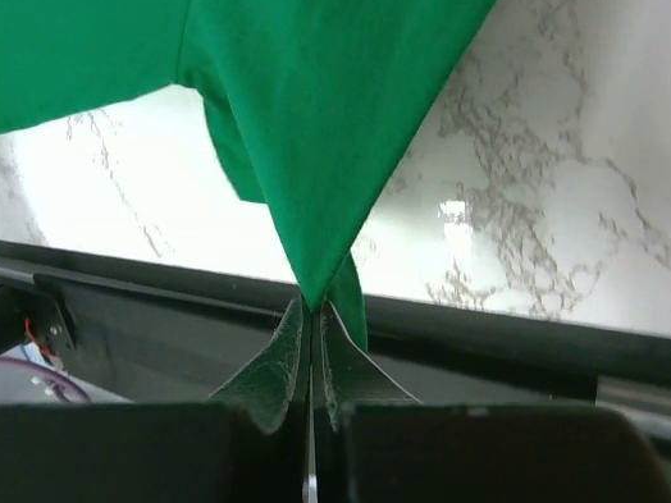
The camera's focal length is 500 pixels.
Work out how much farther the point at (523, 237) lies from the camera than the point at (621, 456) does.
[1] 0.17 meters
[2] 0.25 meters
[1]
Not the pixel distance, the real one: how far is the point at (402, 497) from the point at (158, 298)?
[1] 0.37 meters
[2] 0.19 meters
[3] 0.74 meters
[1]
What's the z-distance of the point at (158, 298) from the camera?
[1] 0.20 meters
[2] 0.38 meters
[2]
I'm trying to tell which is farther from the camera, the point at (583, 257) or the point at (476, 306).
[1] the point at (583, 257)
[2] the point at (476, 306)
[2]
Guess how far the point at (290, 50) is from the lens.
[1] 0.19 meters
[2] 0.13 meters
[1]
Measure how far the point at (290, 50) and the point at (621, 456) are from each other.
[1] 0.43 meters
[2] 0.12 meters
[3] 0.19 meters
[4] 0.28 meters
[3]
